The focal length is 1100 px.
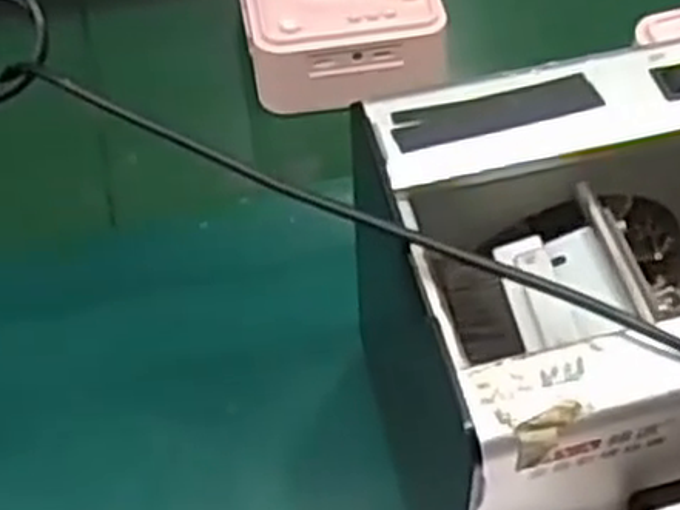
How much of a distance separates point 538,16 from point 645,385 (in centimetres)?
63.3

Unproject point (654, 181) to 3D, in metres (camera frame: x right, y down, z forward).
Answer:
(0.100, -0.024, 0.344)

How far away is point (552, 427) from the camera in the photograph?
0.882 feet

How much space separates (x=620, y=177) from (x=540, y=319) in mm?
59

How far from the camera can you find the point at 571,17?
33.90 inches

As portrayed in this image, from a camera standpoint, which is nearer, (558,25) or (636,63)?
(636,63)

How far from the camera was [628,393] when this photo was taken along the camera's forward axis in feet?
0.895

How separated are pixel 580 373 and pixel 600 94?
99mm

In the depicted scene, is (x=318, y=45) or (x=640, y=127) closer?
(x=640, y=127)

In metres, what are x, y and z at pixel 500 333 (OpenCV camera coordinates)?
(0.046, 0.022, 0.311)

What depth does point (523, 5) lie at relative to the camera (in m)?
0.859

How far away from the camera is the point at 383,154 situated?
32.0cm

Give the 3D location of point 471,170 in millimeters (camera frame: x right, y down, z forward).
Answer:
(39, -25, 323)

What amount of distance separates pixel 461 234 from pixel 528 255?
0.021 m

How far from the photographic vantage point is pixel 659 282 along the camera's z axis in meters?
0.388

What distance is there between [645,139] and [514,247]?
5.4 centimetres

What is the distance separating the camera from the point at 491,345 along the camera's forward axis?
12.14 inches

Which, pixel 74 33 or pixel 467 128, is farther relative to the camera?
pixel 74 33

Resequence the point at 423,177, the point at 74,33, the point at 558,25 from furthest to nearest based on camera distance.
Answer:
the point at 558,25, the point at 74,33, the point at 423,177

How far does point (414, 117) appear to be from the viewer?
0.328m

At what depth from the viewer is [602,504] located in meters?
0.321

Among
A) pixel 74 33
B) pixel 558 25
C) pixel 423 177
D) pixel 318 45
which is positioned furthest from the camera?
pixel 558 25

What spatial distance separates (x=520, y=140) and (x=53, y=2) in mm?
382
